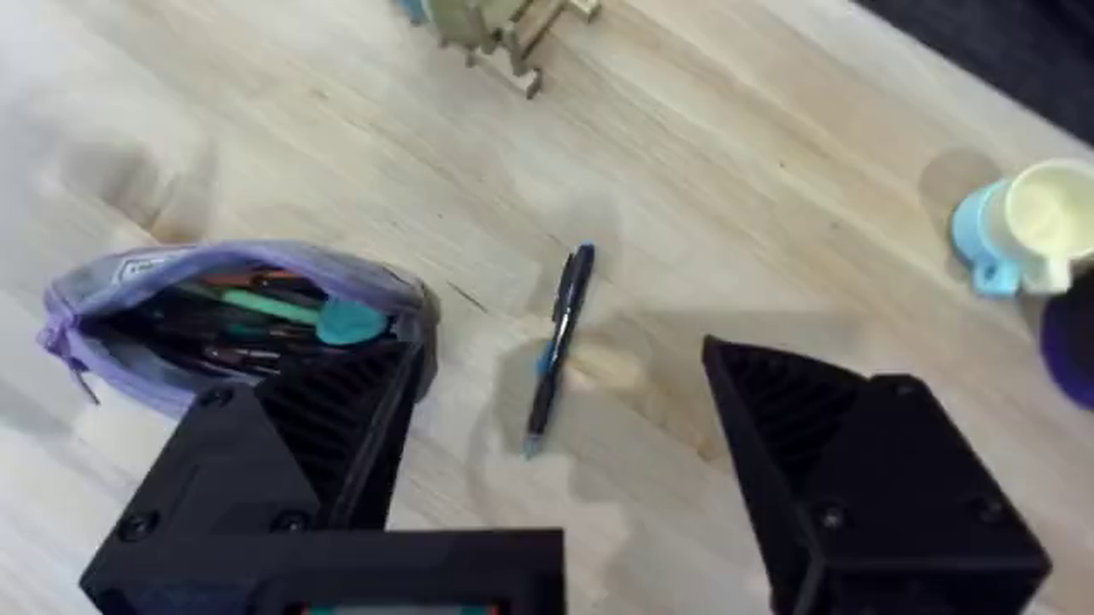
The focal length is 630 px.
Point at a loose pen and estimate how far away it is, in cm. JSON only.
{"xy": [559, 342], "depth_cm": 40.9}
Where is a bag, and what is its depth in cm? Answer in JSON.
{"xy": [240, 316], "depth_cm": 39.2}
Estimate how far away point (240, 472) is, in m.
0.121
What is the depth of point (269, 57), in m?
0.438
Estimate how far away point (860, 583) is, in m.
0.102
